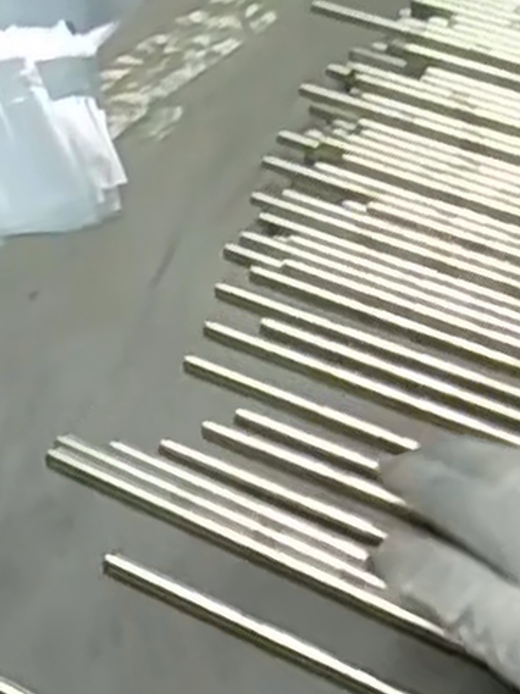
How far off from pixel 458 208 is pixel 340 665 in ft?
0.798

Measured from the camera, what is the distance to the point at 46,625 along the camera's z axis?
38.4cm

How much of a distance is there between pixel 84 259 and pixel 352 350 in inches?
5.12

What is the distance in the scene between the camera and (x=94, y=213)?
548 millimetres

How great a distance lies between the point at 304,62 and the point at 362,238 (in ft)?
0.526

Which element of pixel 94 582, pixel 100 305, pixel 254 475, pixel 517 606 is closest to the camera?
pixel 517 606

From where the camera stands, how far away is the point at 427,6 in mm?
628

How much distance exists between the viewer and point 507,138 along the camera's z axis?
1.849 feet

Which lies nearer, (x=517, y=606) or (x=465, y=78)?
(x=517, y=606)

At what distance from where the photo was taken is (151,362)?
48.5cm

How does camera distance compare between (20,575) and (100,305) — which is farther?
(100,305)

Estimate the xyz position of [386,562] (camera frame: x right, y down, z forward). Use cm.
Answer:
(3.7, 6.3, 33.5)

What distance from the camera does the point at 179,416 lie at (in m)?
0.461

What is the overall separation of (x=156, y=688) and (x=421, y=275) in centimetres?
23.5

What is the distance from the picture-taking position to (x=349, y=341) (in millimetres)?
500

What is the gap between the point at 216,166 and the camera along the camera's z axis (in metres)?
0.577

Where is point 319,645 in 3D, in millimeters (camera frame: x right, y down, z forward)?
(20, 102, 386)

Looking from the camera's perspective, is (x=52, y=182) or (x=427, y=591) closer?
(x=427, y=591)

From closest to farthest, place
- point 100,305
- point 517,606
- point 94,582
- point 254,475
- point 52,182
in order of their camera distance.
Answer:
point 517,606 < point 94,582 < point 254,475 < point 100,305 < point 52,182

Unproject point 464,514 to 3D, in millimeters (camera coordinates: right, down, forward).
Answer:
(63, 52, 354)

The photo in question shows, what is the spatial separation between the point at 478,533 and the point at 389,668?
2.65 inches

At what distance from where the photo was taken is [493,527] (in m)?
0.345

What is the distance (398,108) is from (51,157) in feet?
0.566
